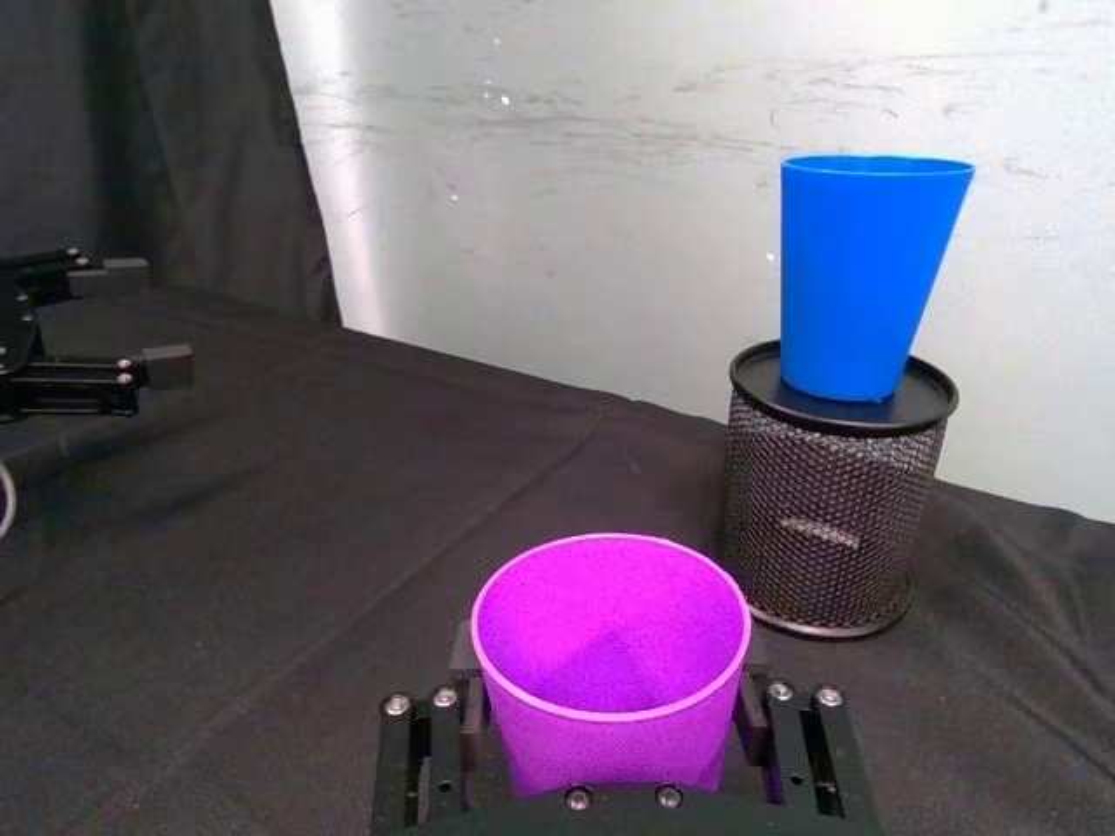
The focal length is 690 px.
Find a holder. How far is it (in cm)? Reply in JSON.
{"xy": [837, 497], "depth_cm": 24.8}
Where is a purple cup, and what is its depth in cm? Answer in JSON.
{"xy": [610, 662], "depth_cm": 16.1}
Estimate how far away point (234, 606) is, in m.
0.298
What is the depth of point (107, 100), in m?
0.705
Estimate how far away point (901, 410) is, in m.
0.246
